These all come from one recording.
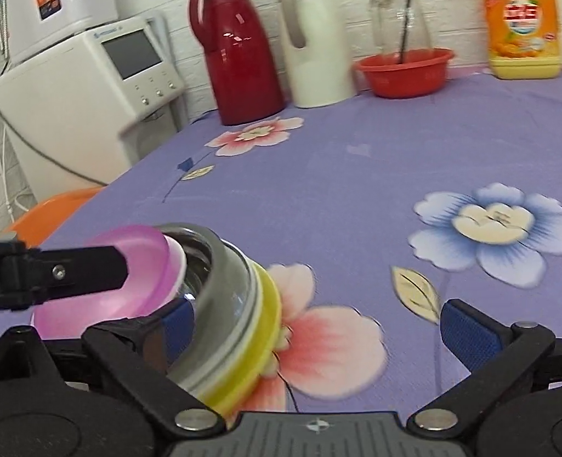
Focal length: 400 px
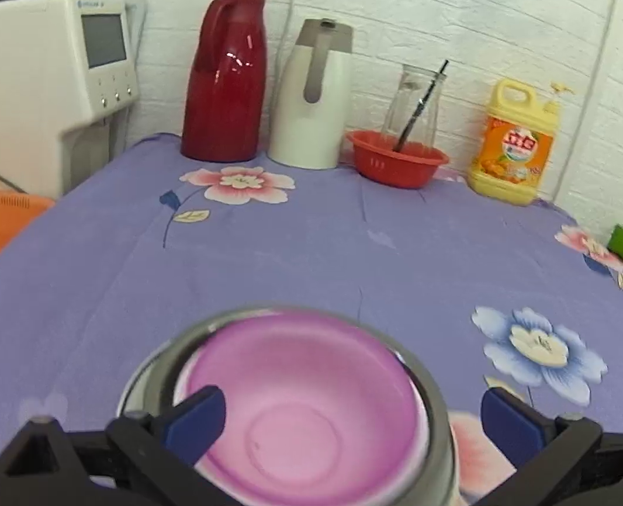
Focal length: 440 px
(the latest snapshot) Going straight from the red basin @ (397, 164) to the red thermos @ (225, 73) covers 0.322m.
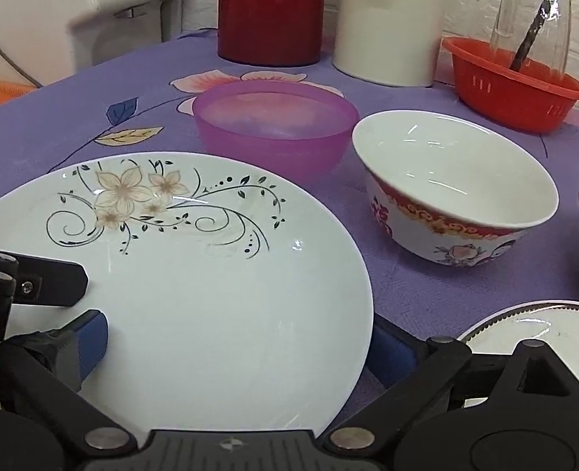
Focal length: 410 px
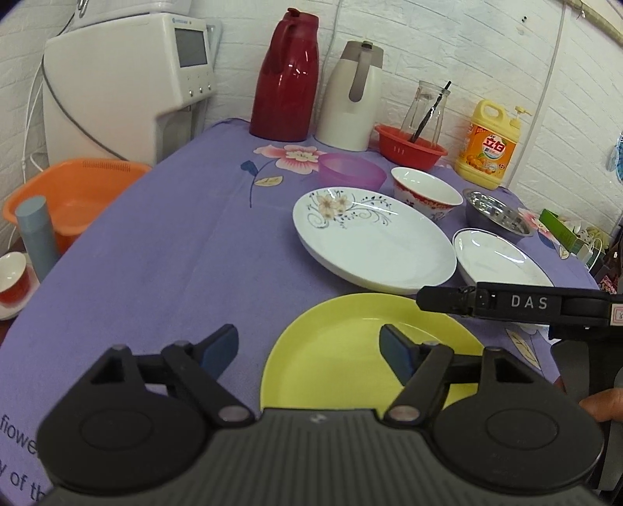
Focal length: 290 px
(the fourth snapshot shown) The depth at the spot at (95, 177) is 0.519m.
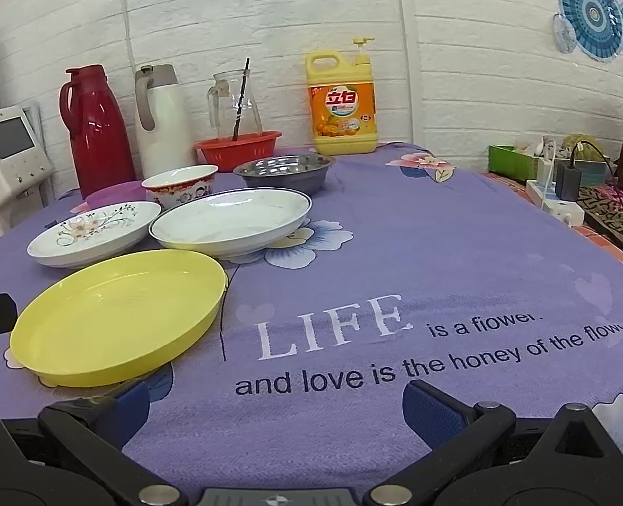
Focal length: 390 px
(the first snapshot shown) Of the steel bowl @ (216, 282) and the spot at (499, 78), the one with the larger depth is the spot at (499, 78).
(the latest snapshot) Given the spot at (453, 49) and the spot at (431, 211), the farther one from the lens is the spot at (453, 49).
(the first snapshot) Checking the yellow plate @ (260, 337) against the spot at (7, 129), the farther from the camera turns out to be the spot at (7, 129).
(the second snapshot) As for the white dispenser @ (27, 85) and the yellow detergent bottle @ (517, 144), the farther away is the yellow detergent bottle.
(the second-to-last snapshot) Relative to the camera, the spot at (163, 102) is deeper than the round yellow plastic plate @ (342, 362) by 0.270m.
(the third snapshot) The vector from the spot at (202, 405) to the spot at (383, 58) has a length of 0.423m.
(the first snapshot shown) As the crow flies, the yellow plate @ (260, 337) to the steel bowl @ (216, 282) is 0.040m.
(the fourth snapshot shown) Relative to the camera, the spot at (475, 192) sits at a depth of 0.469m.
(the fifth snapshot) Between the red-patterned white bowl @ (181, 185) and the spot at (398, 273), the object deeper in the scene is the red-patterned white bowl @ (181, 185).
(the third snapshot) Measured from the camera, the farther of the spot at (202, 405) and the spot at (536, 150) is the spot at (536, 150).
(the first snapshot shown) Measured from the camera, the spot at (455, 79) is 0.699m away.
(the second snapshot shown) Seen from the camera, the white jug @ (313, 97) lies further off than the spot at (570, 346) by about 0.278m.
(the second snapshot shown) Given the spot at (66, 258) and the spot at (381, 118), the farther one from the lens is the spot at (381, 118).
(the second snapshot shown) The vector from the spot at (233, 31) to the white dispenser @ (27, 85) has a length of 0.359m.
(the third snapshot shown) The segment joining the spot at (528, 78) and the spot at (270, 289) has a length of 0.348m.
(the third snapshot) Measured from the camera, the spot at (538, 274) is 0.215m away.
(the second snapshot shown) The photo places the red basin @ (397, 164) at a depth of 0.700m.
